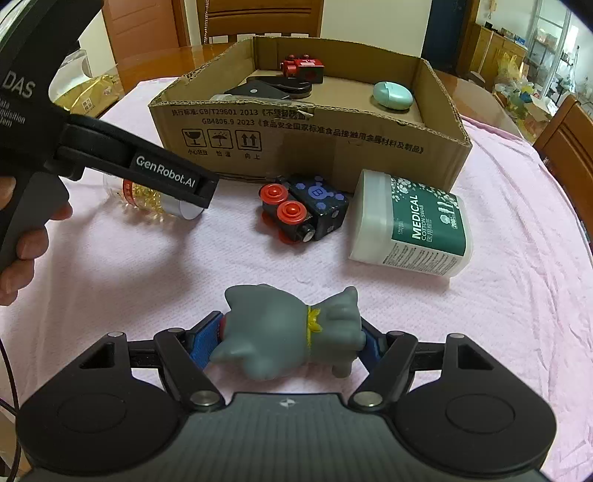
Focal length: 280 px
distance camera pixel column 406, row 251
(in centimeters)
I'd say 16.0 centimetres.
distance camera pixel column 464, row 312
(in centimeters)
Roughly 16.8 centimetres.
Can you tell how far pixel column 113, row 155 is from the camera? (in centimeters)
9.0 centimetres.
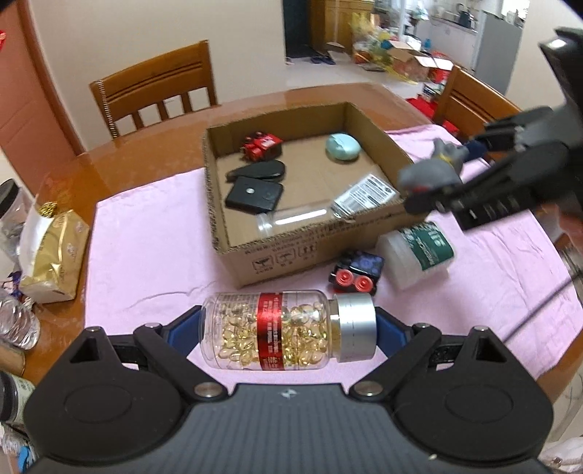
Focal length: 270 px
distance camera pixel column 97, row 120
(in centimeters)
I'd say 157.5 centimetres.
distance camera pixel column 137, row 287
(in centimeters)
Roughly 30.5 centimetres.
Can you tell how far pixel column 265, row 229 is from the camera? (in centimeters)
27.0 centimetres.
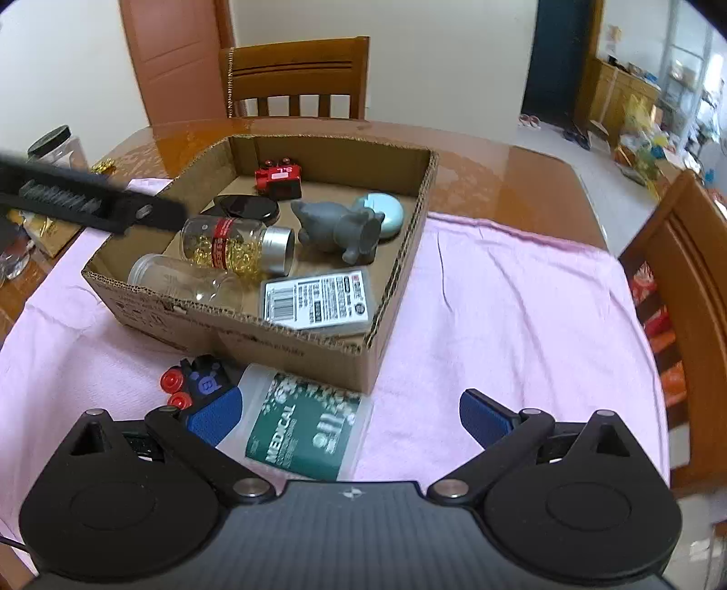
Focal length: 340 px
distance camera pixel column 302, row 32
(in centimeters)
I'd say 146.6 centimetres.
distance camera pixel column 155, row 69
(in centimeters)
Roughly 113.8 centimetres.
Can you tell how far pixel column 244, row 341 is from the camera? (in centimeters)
19.7 centimetres.
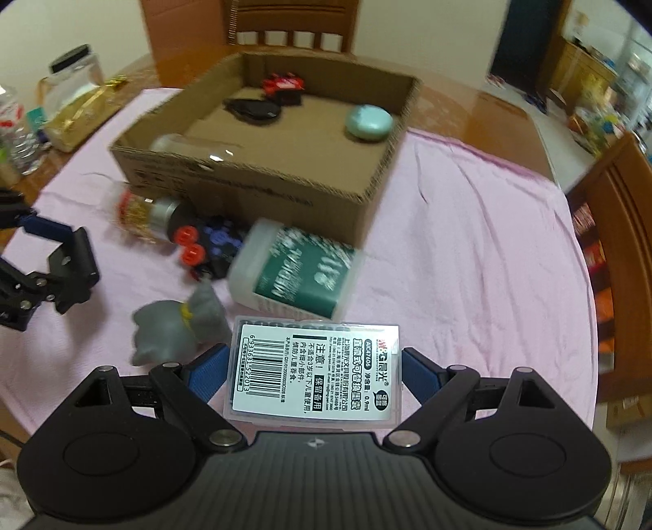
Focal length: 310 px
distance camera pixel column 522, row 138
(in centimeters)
I'd say 37.4 centimetres.
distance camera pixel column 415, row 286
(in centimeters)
Roughly 23.9 centimetres.
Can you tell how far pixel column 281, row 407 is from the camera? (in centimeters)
13.0 centimetres.
